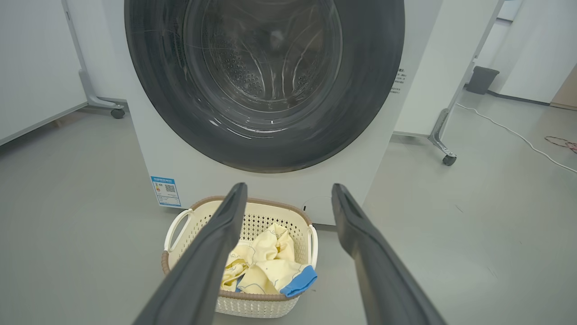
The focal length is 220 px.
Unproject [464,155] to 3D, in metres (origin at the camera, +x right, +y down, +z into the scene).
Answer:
(0.968, -0.018, 1.187)

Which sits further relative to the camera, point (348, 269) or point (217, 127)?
point (348, 269)

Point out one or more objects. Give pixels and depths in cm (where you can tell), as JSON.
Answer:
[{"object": "door", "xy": [271, 81], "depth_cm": 48.4}, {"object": "white cable", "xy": [514, 132]}, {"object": "dark bin", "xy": [481, 79], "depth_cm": 273.1}, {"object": "basket", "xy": [293, 216], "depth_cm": 54.9}]

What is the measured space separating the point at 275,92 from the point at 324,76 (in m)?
0.116

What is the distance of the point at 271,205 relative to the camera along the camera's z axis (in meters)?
0.556

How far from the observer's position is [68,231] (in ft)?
1.899

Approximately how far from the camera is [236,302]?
380 mm

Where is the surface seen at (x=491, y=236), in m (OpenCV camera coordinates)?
(0.689, 0.261, 0.723)

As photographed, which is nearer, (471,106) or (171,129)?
(171,129)

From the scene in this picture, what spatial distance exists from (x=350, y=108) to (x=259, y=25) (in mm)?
236

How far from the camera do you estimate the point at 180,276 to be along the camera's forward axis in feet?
0.211

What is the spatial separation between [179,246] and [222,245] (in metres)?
0.450

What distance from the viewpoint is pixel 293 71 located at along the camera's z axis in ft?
1.516

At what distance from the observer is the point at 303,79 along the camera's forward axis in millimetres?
464

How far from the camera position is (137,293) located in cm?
47.5

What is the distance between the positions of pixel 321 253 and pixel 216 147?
395mm

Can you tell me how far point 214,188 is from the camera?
598mm
